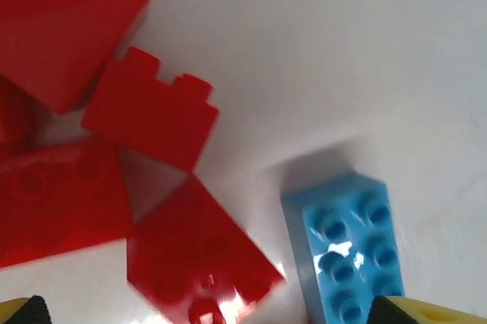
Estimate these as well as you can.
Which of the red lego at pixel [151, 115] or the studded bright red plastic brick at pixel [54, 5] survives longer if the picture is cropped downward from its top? The red lego.
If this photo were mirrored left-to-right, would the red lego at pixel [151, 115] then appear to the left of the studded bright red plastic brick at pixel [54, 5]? Yes.
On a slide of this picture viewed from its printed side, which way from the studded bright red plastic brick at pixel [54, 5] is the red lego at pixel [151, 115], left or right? Right.
